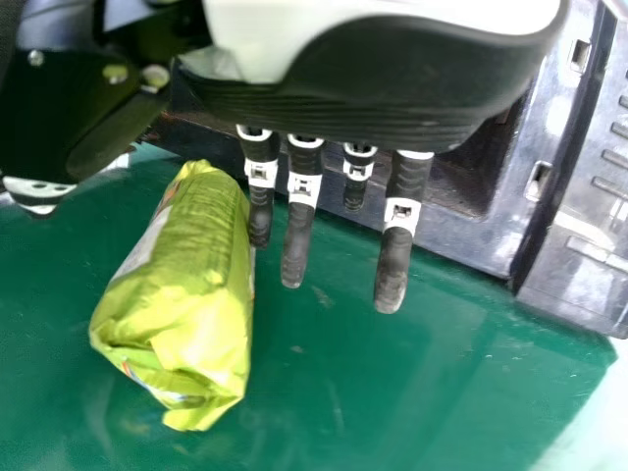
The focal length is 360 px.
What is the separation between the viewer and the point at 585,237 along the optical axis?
0.184 meters

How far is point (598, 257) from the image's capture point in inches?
7.18

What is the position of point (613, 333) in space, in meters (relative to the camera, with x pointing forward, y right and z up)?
(0.183, 0.192, -0.081)

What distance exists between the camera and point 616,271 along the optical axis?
0.582 ft

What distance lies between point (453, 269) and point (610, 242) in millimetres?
110

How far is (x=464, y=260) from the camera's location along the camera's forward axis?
24.7 cm

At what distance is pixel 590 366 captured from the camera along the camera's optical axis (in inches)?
7.04

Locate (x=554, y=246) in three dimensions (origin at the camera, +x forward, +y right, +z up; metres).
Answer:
(0.193, 0.140, -0.022)

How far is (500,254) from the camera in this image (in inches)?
9.30

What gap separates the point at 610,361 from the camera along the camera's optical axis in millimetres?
183

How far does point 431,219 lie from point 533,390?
0.433 feet

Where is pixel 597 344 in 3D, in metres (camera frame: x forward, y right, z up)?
(0.195, 0.189, -0.093)

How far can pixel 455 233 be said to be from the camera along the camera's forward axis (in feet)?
0.797

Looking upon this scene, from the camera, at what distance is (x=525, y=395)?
0.159 m
